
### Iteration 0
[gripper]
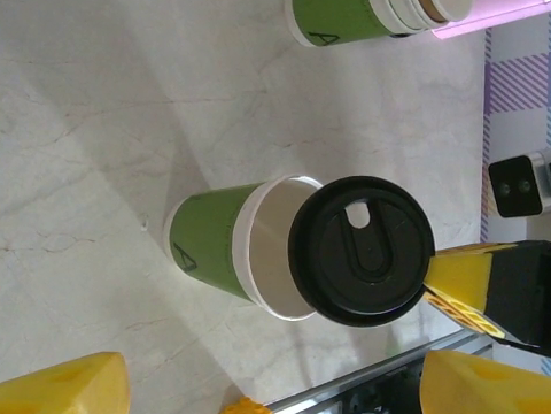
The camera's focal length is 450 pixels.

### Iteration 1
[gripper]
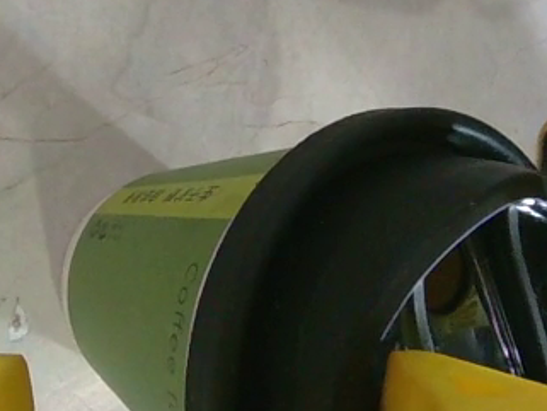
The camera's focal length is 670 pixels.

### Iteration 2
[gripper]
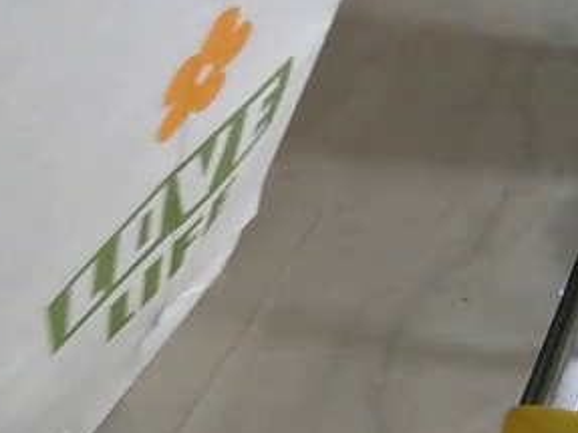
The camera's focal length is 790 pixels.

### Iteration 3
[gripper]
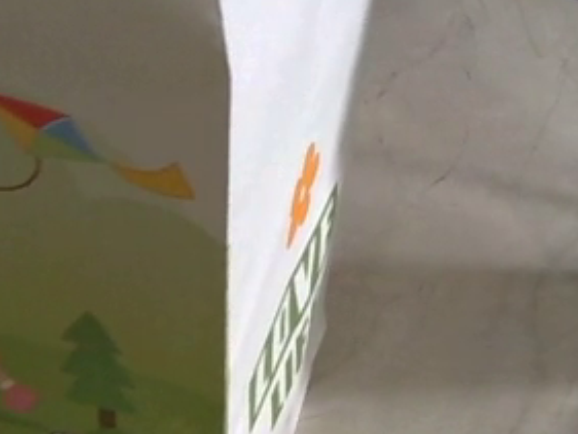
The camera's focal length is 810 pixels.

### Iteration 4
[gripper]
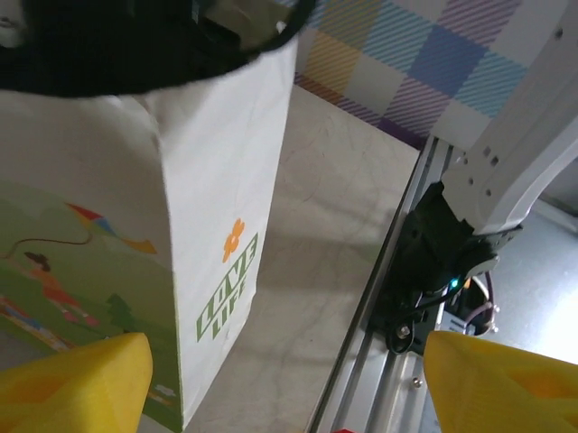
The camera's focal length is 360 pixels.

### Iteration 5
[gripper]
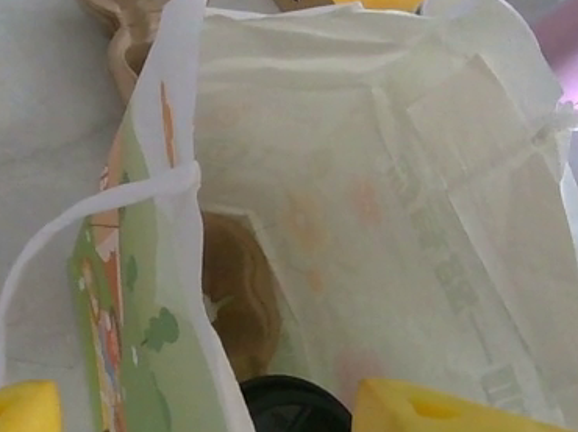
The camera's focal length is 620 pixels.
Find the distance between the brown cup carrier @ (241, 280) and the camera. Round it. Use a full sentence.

Seen from the camera, the brown cup carrier @ (241, 280) lies at a depth of 39 centimetres.

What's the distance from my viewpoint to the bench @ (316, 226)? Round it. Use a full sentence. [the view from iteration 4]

The picture puts the bench @ (316, 226) at a depth of 46 centimetres.

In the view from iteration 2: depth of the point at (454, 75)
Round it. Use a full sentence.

The camera sees the point at (454, 75) at a depth of 35 centimetres.

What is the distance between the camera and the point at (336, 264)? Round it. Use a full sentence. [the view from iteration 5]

The range from the camera to the point at (336, 264) is 33 centimetres.

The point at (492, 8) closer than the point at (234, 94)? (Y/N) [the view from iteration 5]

Y.

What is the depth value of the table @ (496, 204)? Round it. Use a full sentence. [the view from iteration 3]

The distance between the lens and the table @ (496, 204) is 43 centimetres.

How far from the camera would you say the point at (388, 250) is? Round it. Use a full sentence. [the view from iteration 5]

The distance from the camera to the point at (388, 250) is 29 centimetres.

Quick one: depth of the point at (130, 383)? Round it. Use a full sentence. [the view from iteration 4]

From the lens, the point at (130, 383) is about 8 centimetres away.

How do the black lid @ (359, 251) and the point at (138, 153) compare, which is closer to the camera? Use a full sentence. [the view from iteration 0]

In the comparison between the black lid @ (359, 251) and the point at (138, 153), the closer to the camera is the black lid @ (359, 251).

